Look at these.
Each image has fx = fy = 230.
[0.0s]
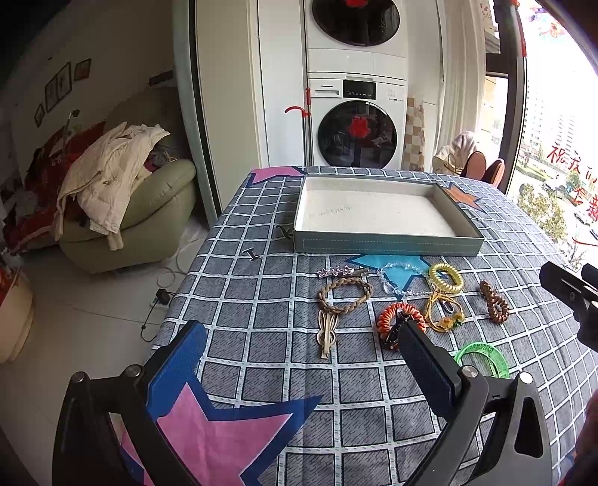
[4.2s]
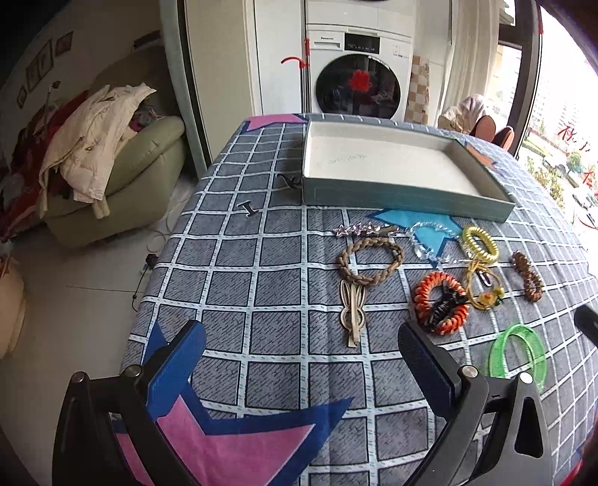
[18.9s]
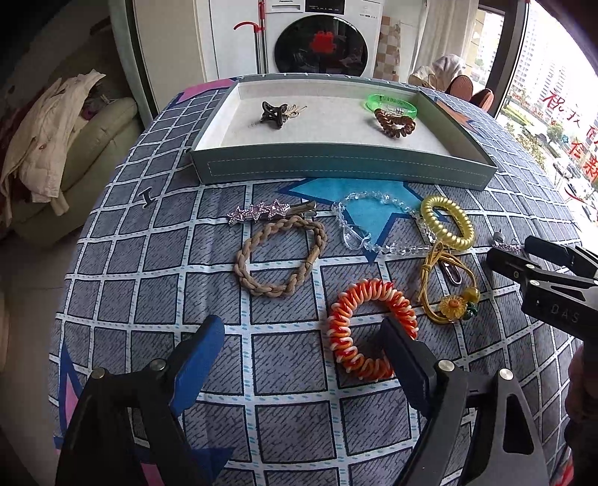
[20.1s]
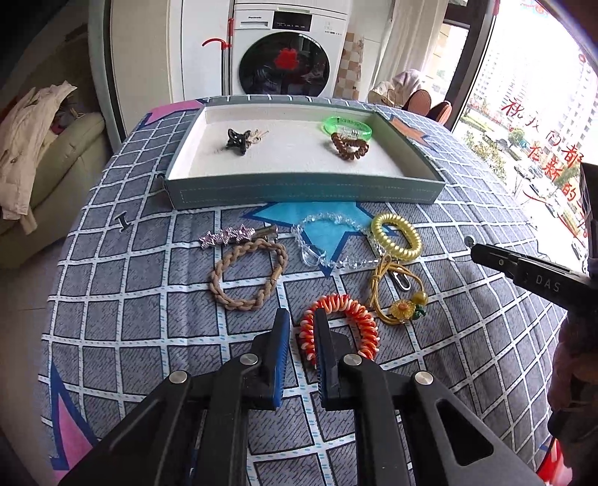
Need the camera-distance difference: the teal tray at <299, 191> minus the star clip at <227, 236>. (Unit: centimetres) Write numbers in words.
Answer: three centimetres
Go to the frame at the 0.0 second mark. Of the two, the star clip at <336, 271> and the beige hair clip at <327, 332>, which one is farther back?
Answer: the star clip
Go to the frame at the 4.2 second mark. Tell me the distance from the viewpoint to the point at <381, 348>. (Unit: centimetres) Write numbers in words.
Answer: fifteen centimetres
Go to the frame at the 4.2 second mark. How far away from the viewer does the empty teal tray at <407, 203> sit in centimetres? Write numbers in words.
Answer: twenty-three centimetres
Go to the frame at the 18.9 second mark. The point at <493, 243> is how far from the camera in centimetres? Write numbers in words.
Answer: sixteen centimetres
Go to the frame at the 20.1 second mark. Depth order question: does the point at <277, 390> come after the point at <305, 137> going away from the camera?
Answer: no
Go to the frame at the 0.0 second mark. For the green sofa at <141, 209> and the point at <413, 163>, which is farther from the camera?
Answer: the point at <413, 163>
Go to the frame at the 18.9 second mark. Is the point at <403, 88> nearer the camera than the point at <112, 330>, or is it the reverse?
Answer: the point at <112, 330>
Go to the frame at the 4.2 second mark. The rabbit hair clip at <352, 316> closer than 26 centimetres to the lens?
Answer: yes
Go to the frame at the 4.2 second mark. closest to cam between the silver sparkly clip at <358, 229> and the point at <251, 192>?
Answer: the silver sparkly clip at <358, 229>
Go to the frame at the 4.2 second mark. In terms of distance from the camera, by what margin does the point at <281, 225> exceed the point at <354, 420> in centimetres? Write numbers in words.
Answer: eleven centimetres
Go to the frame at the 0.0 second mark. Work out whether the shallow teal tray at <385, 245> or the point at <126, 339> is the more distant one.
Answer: the point at <126, 339>
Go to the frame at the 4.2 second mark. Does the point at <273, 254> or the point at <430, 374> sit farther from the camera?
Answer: the point at <273, 254>
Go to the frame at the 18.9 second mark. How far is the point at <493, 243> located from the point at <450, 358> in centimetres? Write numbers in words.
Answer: twelve centimetres
